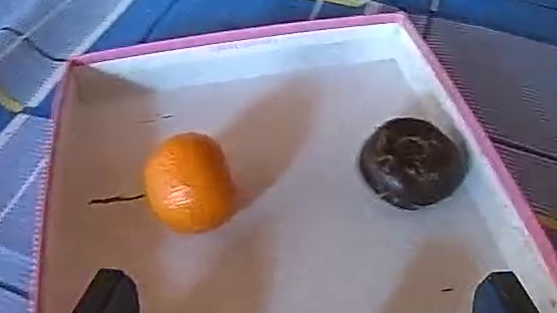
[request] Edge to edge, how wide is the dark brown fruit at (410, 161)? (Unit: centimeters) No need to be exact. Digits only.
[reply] 4
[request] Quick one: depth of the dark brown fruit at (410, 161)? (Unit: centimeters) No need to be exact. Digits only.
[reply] 26
